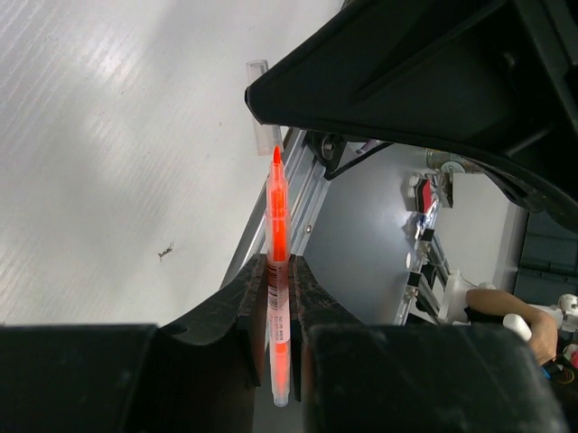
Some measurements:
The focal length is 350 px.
Seen from the camera, the spot at pixel (252, 32) lies at a depth of 313 mm.
The z-distance from the camera to the spot at pixel (436, 96) is 109 mm.
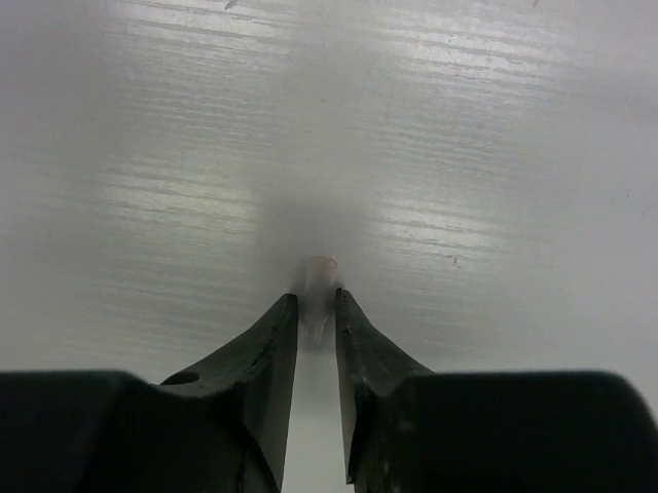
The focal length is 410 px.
Seen from the camera, the spot at pixel (473, 434) lies at a depth of 32 mm.
The z-distance from the camera to the spot at pixel (642, 112) is 127 mm.
